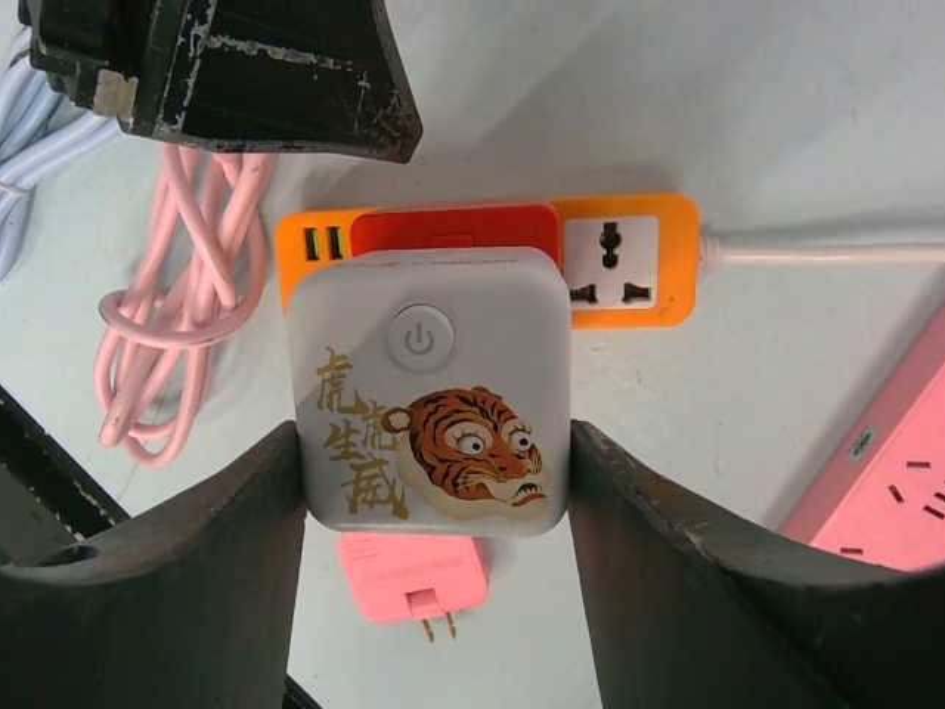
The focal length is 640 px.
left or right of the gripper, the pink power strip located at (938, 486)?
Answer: right
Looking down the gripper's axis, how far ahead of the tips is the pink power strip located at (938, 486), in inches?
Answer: 1.2
